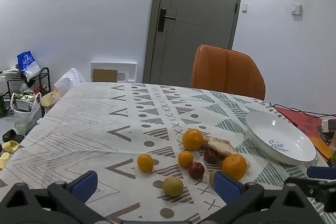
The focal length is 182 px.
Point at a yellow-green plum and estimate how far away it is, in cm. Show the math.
Pixel: (173, 186)
Edge pixels: (162, 185), (183, 189)
Size in pixels = √((183 - 162)² + (189 - 185)²) = 21 px
Actual size ≈ 2.8 cm
Distance from the camera = focal length × actual size / size in pixels = 182 × 2.8 / 21 = 24.3 cm
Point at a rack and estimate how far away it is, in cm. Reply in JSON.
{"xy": [48, 79], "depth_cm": 161.1}
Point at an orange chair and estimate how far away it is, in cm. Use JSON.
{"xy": [227, 74], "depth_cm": 89.2}
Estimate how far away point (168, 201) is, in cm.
22.2
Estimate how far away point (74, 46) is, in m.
1.523
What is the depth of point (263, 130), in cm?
41.4
